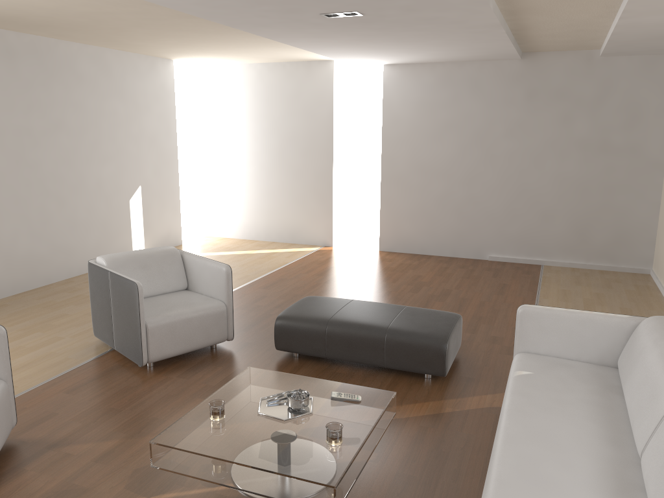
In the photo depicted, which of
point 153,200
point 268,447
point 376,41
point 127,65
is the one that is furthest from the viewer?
point 153,200

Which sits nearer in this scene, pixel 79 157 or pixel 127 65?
pixel 79 157

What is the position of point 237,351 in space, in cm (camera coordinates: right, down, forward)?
(-73, 79, 442)

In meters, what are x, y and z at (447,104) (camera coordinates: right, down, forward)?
(1.48, -1.86, 7.37)

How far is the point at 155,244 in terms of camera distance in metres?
7.90

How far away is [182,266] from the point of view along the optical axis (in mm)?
4754

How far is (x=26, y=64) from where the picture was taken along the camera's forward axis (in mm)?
5787

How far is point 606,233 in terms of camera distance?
697 centimetres

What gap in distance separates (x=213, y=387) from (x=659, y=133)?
18.9ft

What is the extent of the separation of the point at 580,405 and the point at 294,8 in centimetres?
315

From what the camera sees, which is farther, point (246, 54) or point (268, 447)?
point (246, 54)

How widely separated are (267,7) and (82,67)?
11.1 ft

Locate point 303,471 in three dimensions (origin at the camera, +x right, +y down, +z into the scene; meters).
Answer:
(-0.12, 0.91, 2.37)

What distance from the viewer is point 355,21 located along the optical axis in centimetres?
456

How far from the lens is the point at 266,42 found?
20.5 feet

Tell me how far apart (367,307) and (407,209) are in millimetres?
3680

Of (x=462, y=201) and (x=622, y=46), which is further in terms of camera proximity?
(x=462, y=201)

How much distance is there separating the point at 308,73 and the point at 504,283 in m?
3.94

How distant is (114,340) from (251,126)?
4.89m

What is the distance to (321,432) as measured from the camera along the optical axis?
8.74ft

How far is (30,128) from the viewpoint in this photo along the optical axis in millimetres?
5889

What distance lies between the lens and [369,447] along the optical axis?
268 centimetres

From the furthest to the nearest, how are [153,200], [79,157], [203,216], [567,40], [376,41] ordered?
[203,216] > [153,200] > [79,157] > [567,40] > [376,41]
